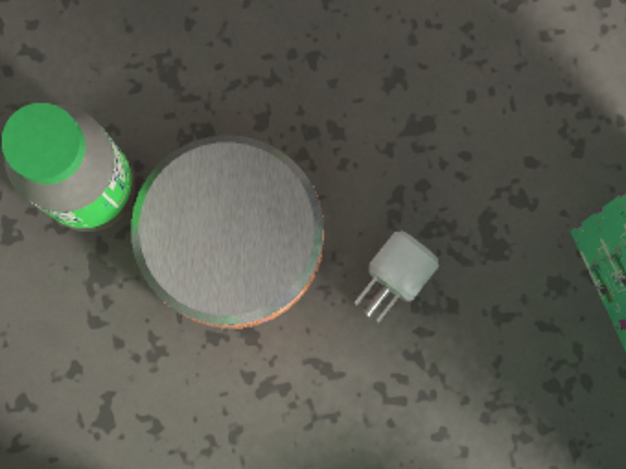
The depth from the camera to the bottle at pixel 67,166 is 57.4 centimeters.
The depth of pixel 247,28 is 69.7 centimeters.
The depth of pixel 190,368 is 67.9 centimeters.
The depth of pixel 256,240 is 65.0 centimeters.
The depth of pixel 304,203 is 65.2 centimeters.
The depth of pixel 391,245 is 66.0 centimeters.
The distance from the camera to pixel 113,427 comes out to 67.6 centimeters.
